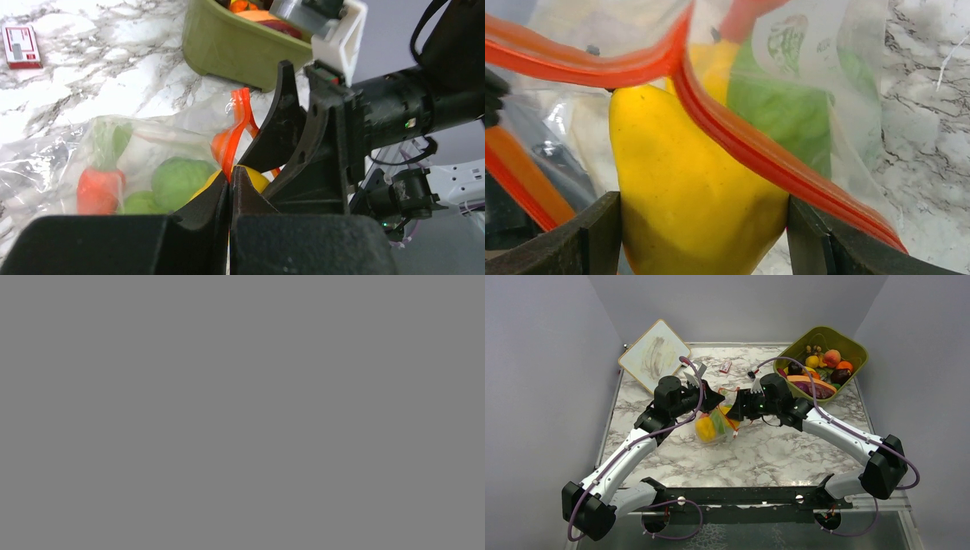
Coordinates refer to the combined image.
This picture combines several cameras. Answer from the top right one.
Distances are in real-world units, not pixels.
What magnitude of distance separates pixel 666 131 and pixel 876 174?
8.38 inches

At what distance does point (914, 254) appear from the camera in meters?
0.272

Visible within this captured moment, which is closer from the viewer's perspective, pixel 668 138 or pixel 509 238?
pixel 668 138

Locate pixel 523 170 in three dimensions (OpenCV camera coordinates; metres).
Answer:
(-0.073, 0.012, 0.133)

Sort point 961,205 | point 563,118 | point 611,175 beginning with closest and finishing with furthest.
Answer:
point 961,205 → point 611,175 → point 563,118

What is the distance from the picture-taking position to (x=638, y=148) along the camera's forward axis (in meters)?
0.126

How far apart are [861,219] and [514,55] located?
119 mm

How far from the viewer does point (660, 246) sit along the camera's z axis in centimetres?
12.4

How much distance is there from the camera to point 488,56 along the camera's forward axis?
8.8 cm

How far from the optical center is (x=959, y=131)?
25.8 centimetres

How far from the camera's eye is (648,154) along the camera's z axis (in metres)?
0.125

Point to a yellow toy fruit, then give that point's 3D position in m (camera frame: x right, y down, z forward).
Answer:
(692, 193), at (-0.011, 0.018, 0.121)

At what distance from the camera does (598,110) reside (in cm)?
48.3

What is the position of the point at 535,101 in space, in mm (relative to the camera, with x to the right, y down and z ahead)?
(-294, -54, 572)

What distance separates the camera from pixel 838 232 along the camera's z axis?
0.096 meters

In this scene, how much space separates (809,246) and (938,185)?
0.201 m

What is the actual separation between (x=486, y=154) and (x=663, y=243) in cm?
6.5
